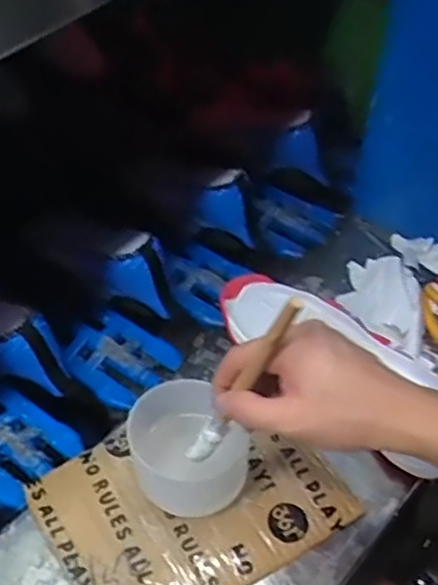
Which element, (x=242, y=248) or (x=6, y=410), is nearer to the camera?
(x=6, y=410)

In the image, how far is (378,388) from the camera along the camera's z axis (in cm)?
40.2

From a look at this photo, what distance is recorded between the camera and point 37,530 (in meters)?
0.51

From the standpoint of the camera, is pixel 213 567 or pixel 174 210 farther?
pixel 174 210

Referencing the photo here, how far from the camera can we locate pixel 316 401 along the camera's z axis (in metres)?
0.39

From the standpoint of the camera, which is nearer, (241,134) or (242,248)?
(242,248)

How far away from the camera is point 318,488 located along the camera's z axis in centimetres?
52.7

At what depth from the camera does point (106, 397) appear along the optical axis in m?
0.66

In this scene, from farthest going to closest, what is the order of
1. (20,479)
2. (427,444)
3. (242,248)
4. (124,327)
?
(242,248), (124,327), (20,479), (427,444)

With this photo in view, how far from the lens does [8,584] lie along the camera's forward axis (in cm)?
47.6

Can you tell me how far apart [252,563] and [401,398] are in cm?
18.7

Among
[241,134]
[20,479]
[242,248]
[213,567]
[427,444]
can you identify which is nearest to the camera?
[427,444]

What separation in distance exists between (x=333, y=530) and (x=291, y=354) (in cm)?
19.2

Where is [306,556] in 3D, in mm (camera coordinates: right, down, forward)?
(70, 211, 494)

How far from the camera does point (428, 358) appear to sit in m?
0.65

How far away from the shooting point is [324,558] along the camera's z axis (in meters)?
0.49

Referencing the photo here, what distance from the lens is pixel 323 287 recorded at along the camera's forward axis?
0.72 meters

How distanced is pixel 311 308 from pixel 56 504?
312 millimetres

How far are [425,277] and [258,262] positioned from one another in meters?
0.20

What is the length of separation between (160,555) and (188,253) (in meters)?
0.45

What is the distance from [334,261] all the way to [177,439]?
320 mm

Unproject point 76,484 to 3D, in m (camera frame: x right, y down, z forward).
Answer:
(-0.121, 0.162, 0.531)

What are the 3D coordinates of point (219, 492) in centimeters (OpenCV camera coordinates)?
(0.1, 15.1, 47.5)
